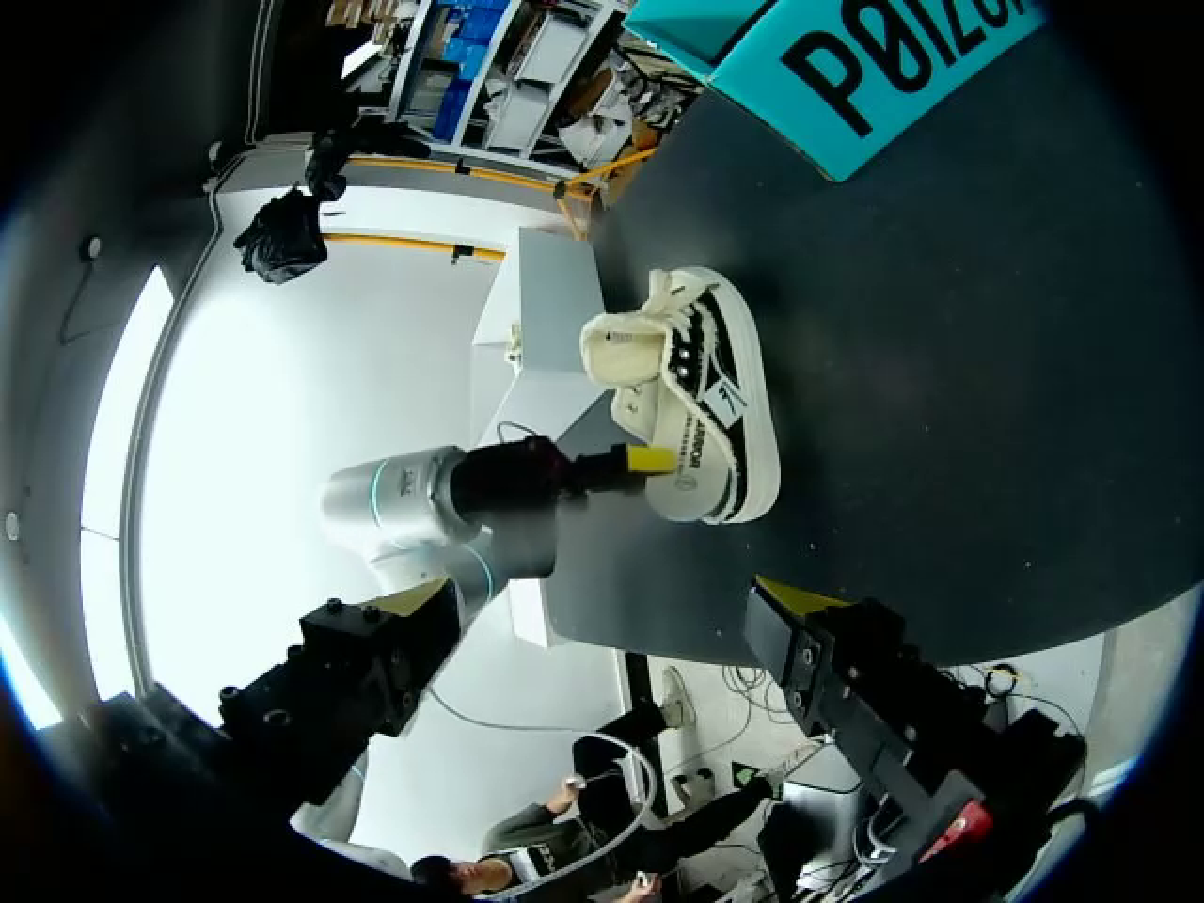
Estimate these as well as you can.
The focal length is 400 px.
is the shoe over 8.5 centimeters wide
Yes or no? yes
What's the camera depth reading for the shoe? 29.7 centimeters
